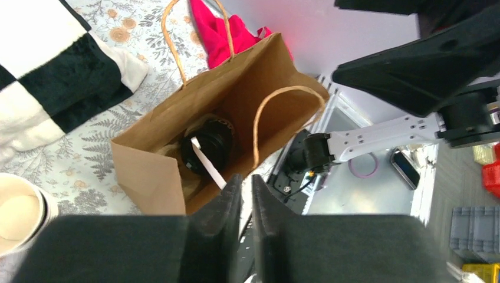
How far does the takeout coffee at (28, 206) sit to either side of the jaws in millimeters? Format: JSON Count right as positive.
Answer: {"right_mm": -279}
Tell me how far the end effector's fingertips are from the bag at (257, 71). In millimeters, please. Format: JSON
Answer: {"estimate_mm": 296}
